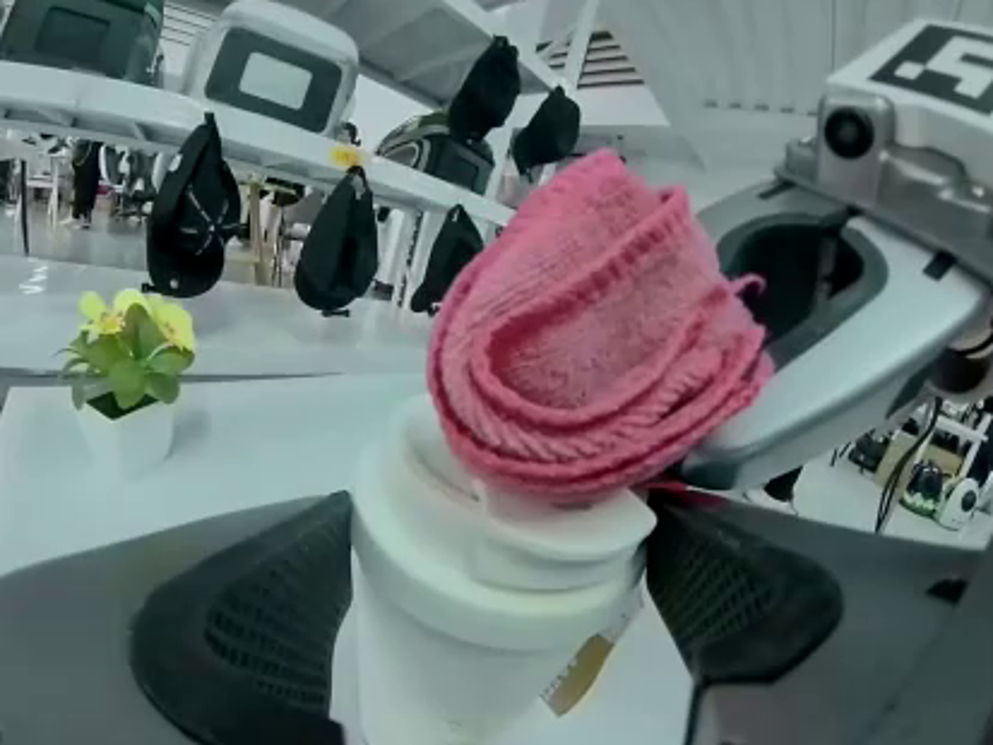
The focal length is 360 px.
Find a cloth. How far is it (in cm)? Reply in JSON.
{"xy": [587, 332], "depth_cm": 6.1}
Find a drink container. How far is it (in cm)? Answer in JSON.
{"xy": [443, 654], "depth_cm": 6.9}
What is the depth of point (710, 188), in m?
3.795
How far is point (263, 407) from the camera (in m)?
0.399
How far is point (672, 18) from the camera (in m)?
1.934
